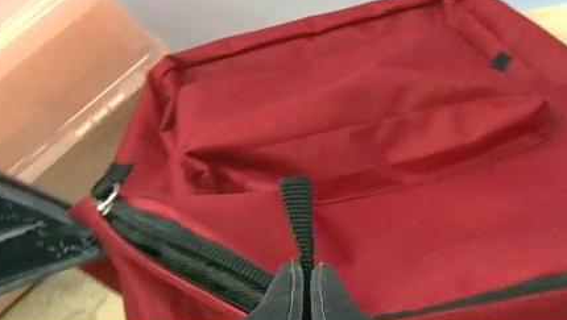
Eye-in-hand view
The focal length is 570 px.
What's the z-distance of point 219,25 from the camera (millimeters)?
Point 219,25 has a depth from the camera of 730mm.

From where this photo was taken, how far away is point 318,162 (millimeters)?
Measured from the camera, point 318,162 is 312mm away.

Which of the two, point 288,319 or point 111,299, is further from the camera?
Out of point 288,319 and point 111,299, the one further from the camera is point 111,299.

